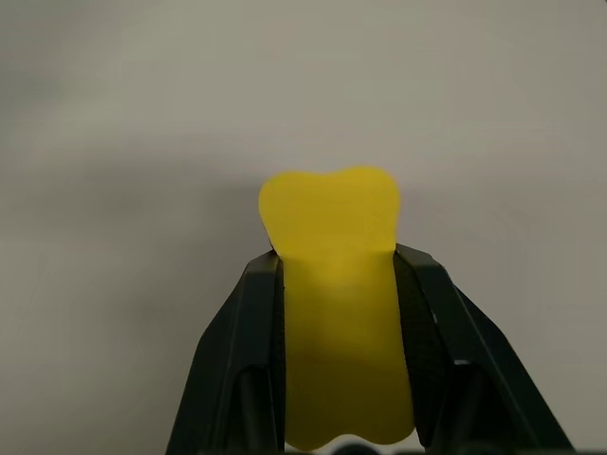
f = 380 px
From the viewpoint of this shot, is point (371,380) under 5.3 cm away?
no
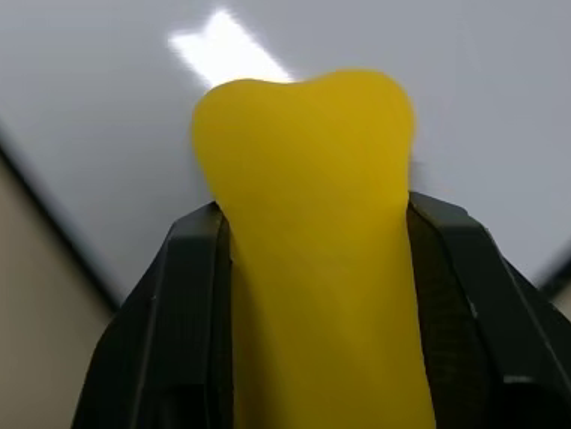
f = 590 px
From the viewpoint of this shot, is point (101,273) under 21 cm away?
yes
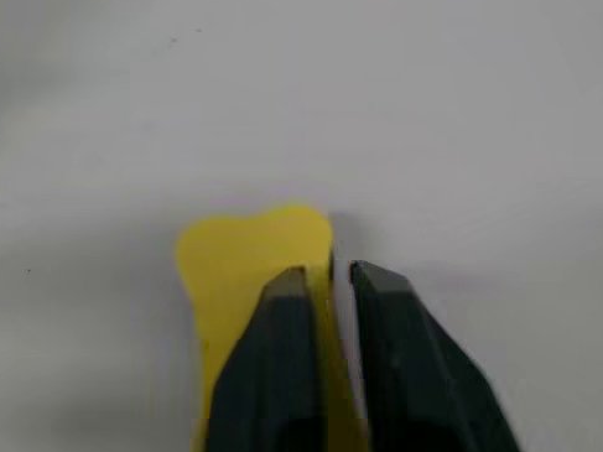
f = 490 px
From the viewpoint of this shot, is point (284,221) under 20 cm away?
yes
